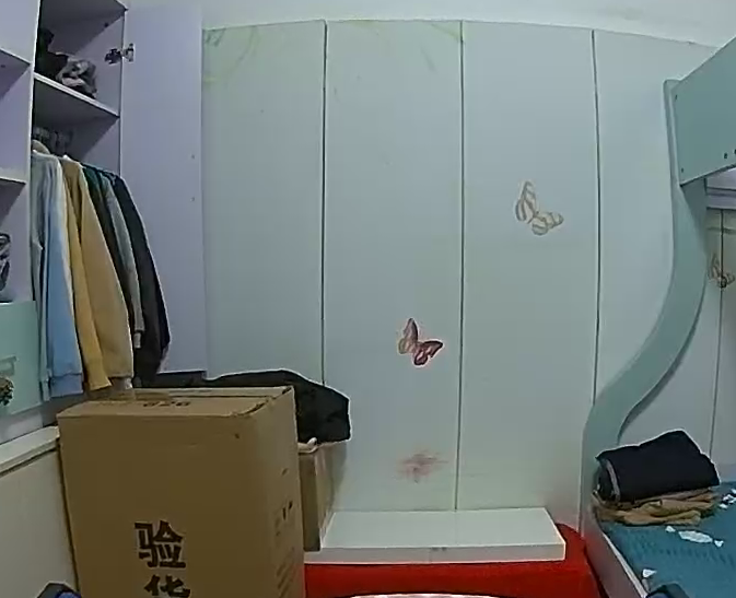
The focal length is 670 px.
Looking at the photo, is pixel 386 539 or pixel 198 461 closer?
pixel 198 461

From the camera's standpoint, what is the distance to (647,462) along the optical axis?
5.387 ft

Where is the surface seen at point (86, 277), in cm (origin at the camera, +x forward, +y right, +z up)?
(147.6, -64.8, 6.5)

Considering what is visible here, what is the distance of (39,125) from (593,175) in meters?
1.589

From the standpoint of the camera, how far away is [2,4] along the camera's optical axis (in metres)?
1.405

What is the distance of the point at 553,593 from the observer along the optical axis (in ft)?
4.911

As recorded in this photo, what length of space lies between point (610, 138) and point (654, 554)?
116.7 cm

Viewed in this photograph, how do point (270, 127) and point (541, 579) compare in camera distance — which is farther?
point (270, 127)

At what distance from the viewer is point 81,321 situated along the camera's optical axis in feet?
4.676

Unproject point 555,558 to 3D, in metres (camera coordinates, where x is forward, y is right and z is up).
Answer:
(1.572, 0.478, -0.642)

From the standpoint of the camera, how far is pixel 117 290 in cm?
155.8

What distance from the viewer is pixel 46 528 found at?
3.925 feet

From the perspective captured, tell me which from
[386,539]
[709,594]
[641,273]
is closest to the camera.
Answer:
[709,594]

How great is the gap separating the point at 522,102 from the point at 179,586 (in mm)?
1561

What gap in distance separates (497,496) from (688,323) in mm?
767

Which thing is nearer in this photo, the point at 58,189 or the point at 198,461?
the point at 198,461

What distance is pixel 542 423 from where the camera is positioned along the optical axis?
1889 millimetres

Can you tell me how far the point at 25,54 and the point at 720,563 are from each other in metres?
1.996

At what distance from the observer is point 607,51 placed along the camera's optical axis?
1867 millimetres

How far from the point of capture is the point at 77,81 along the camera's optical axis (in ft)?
5.525

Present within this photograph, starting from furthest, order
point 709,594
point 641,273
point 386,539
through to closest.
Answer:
point 641,273
point 386,539
point 709,594

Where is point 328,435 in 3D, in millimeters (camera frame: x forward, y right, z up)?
(1751, -104, -357)

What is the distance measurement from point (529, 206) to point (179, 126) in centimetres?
102.7
